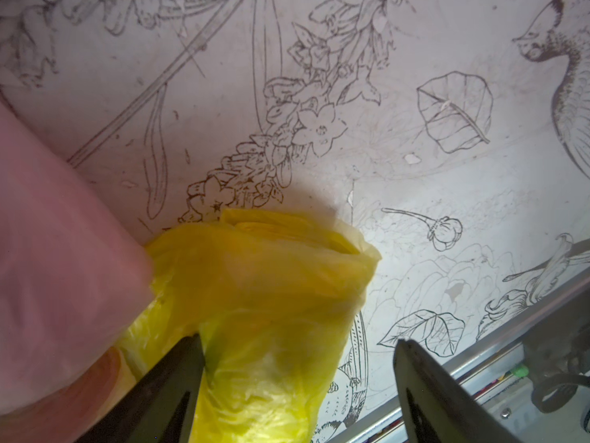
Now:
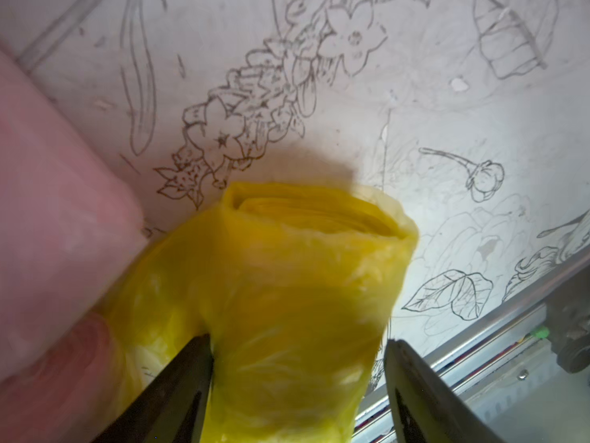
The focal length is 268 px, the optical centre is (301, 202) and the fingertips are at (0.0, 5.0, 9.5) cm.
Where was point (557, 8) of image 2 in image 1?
[492, 99]
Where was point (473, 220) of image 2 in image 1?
[438, 266]
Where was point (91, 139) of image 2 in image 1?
[118, 208]
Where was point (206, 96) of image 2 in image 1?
[205, 176]
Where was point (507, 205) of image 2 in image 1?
[469, 253]
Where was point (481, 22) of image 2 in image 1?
[426, 113]
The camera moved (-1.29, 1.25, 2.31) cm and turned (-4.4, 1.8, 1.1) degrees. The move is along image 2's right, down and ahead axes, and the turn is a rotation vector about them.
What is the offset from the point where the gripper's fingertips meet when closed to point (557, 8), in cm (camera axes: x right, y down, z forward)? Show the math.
Same point in image 1: (492, 99)
Lens distortion: small
Without the rotation = (492, 99) rotated by (4.4, -1.8, -1.1) degrees = (483, 74)
Parallax in x = 483 - 557 = -74 px
Pixels from centre = 483 - 301 = 182 px
Depth = (focal length * move right - pixels from centre * move ahead) / parallax = (268 * (-1.29) - 182 * 2.31) / (-74) = (-345.72 - 420.42) / (-74) = -766.14 / (-74) = 10.4 cm
Right of the camera ≈ 10.0 cm
Down from the camera ≈ -7.0 cm
From the fingertips = (right, down, depth) - fingertips = (10.0, -7.0, 10.4) - (0.0, 5.0, 9.5) = (10.0, -12.0, 0.9) cm
Is that point where the fingertips would close? no
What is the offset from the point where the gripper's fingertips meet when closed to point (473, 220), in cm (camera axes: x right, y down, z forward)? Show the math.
Same point in image 1: (438, 266)
Lens distortion: small
Without the rotation = (438, 266) rotated by (4.4, -1.8, -1.1) degrees = (427, 241)
Parallax in x = 427 - 473 = -46 px
Pixels from centre = 427 - 301 = 126 px
Depth = (focal length * move right - pixels from centre * move ahead) / parallax = (268 * (-1.29) - 126 * 2.31) / (-46) = (-345.72 - 291.06) / (-46) = -636.78 / (-46) = 13.8 cm
Right of the camera = (x - centre x) * depth / focal length = (473 - 301) * 13.8 / 268 = 8.9 cm
Down from the camera = (y - centre y) * depth / focal length = (220 - 202) * 13.8 / 268 = 0.9 cm
From the fingertips = (right, down, depth) - fingertips = (8.9, 0.9, 13.8) - (0.0, 5.0, 9.5) = (8.9, -4.1, 4.3) cm
Is that point where the fingertips would close? no
